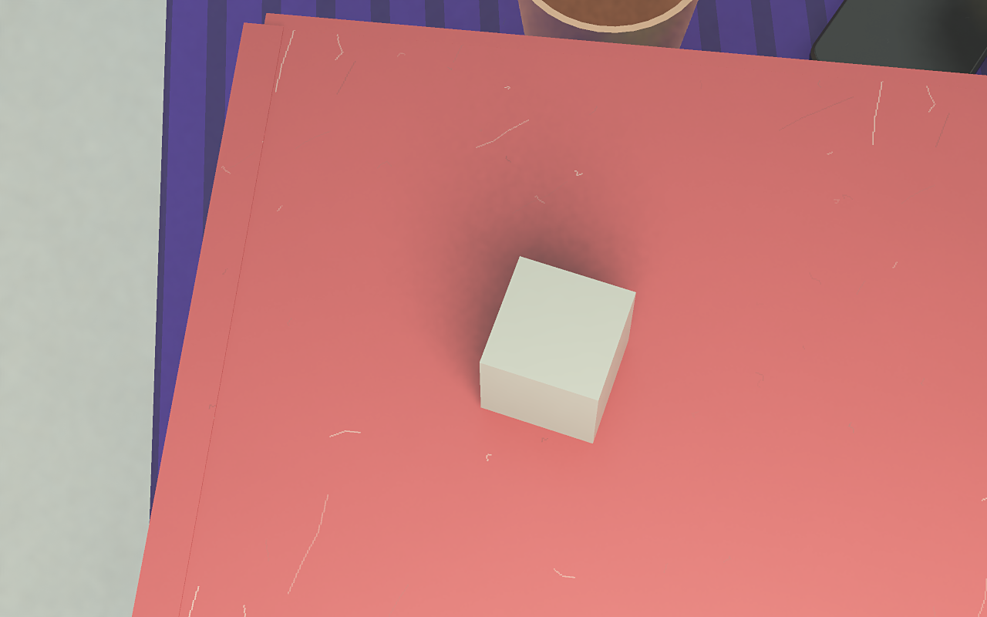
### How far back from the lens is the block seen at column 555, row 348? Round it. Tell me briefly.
That's 37 cm.

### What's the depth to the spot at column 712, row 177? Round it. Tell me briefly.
Its depth is about 41 cm.

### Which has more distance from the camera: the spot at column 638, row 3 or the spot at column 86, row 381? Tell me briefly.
The farther one is the spot at column 86, row 381.

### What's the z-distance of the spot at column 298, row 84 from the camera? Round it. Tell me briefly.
Around 42 cm.

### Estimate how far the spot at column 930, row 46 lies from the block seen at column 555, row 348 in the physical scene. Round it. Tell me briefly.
I get 54 cm.

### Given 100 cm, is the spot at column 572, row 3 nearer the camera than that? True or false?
True.

